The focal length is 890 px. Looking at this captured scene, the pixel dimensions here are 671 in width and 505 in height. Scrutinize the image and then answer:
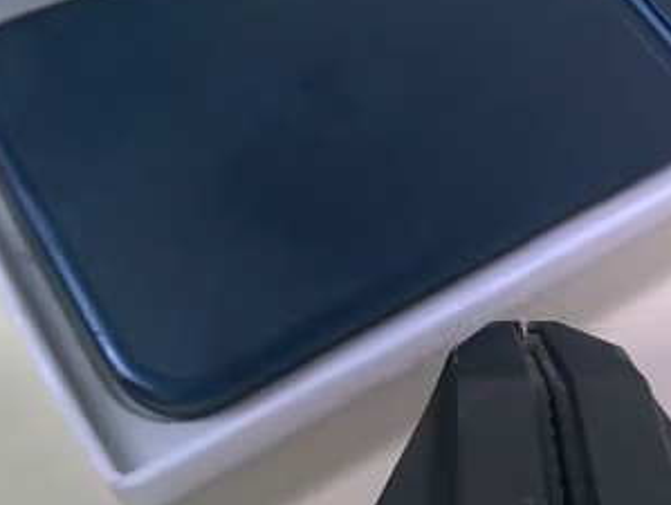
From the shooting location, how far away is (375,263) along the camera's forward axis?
141 millimetres

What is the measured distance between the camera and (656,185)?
15.5cm

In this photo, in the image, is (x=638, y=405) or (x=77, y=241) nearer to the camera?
(x=638, y=405)

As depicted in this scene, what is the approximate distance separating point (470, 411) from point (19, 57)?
11.5 centimetres

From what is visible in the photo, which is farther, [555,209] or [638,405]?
[555,209]

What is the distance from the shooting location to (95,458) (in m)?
0.127

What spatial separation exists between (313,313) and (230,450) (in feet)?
0.077

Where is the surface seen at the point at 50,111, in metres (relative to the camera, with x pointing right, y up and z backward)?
(-0.046, 0.023, -0.152)

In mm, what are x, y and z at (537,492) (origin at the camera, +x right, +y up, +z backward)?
(15, -18, -65)

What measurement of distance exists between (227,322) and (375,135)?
0.137ft

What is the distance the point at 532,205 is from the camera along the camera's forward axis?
149mm

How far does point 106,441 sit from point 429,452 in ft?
0.239

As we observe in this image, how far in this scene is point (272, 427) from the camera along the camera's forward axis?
0.438 feet

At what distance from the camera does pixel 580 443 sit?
0.227 feet

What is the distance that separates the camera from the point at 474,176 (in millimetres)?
150

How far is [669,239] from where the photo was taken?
0.156m

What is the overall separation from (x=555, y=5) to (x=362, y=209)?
0.058m

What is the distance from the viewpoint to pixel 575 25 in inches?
6.49

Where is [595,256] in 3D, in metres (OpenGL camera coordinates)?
(0.046, -0.001, -0.152)
